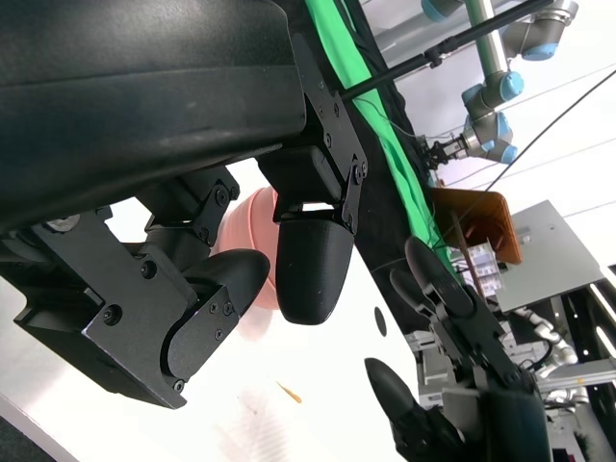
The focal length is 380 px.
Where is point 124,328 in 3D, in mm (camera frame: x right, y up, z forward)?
(-42, -22, 84)

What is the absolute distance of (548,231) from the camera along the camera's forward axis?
1707 millimetres

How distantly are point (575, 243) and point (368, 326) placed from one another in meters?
1.380

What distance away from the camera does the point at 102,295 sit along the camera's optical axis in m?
0.079

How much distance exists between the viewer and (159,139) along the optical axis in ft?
0.219

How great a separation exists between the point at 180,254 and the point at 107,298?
4.6 centimetres

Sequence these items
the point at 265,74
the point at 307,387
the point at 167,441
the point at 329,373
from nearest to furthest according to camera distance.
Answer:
the point at 265,74 < the point at 167,441 < the point at 307,387 < the point at 329,373

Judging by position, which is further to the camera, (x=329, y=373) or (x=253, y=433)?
(x=329, y=373)

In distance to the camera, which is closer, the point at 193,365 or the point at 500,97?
the point at 193,365

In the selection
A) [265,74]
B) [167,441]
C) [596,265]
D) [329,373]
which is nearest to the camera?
[265,74]

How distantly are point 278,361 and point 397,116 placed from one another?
1.053m

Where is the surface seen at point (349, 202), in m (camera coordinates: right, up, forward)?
(0.014, 0.011, 0.150)

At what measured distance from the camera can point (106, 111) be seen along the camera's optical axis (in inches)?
2.34

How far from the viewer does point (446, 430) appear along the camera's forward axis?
0.230 metres

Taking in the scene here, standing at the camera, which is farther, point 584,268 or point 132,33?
point 584,268

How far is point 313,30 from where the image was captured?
2.664 ft

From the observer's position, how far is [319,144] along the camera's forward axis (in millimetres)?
128

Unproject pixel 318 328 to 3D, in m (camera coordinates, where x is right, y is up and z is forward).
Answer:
(0.006, -0.121, 0.473)

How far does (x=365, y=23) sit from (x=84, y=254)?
1.474 meters

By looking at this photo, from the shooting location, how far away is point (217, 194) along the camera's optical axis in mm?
141

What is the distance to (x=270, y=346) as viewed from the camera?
14.52 inches

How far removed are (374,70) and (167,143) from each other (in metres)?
1.178
